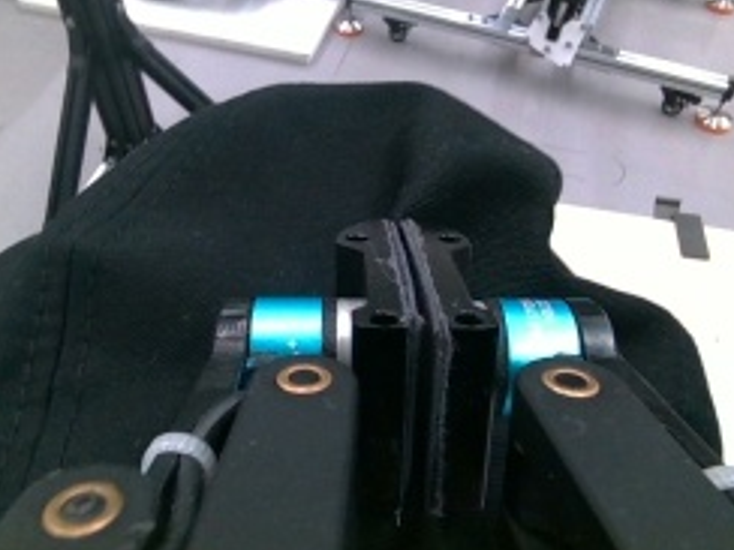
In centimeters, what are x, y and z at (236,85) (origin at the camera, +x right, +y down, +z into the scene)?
(-30.8, -44.5, 149.5)

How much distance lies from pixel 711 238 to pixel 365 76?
1155mm

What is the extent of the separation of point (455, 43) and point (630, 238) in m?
1.263

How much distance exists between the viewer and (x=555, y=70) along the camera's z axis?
1583 mm

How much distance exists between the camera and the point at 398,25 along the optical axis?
161.4cm

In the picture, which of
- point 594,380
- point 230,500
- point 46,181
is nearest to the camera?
point 230,500

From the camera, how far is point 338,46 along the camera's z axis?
63.32 inches

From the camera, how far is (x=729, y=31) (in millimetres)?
1714

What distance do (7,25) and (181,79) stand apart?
787 mm

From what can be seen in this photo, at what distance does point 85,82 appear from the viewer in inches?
43.17

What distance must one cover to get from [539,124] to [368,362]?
57.98 inches

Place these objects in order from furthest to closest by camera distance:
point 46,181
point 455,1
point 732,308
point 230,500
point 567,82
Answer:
point 455,1, point 567,82, point 46,181, point 732,308, point 230,500

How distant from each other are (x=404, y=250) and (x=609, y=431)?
0.051m

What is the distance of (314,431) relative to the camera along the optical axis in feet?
0.211

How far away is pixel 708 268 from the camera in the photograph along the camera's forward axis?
49.3cm

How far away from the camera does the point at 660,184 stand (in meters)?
1.368

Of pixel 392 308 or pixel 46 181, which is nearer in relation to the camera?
pixel 392 308

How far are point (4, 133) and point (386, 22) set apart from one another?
0.938 m

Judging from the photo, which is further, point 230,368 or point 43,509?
point 230,368

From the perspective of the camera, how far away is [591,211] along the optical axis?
0.523 m

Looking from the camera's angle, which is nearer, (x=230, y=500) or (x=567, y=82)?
(x=230, y=500)

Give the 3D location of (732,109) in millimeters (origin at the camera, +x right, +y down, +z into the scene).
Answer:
(838, -382, 1520)

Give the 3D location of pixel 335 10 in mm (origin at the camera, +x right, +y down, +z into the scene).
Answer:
(-83, -683, 1644)
